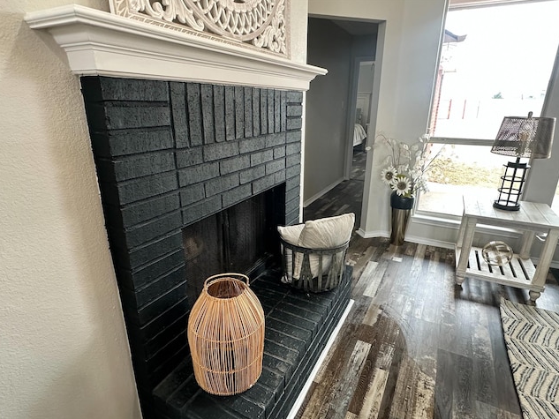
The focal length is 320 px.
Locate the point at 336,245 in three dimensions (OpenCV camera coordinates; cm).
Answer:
(31, 20, 177)

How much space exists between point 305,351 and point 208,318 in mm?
633

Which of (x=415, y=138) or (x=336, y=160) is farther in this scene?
(x=336, y=160)

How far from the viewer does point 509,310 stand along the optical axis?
2.19m

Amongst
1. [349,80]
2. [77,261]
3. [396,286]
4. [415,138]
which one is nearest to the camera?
[77,261]

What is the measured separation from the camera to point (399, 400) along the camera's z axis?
154 cm

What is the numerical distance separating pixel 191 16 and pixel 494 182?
2.95m

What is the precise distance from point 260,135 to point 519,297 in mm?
2221

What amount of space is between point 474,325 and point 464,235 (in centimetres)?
66

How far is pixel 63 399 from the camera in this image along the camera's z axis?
99 centimetres

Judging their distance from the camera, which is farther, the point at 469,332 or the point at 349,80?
the point at 349,80

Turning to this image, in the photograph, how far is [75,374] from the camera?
3.33ft

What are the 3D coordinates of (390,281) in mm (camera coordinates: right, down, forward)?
(873, 568, 2540)

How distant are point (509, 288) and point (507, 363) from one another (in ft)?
3.02

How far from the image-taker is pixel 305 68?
1.74m

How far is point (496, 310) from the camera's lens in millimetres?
2206

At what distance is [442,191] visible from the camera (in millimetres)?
3161

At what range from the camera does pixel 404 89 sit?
2.90 m

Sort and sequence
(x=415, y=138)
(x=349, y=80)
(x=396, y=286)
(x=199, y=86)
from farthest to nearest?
(x=349, y=80), (x=415, y=138), (x=396, y=286), (x=199, y=86)

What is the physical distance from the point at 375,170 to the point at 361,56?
2639mm

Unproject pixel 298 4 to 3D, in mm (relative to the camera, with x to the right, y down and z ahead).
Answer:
(106, -1119, 1769)

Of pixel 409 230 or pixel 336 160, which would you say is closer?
pixel 409 230

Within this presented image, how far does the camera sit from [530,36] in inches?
103
